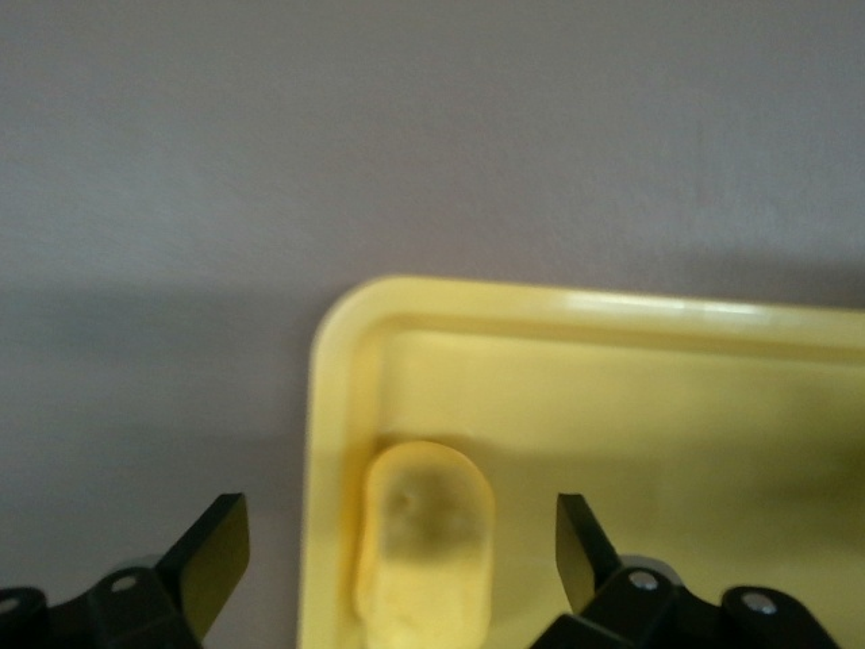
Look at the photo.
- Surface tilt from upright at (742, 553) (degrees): 89
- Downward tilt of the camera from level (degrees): 85
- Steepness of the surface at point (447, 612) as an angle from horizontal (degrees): 14
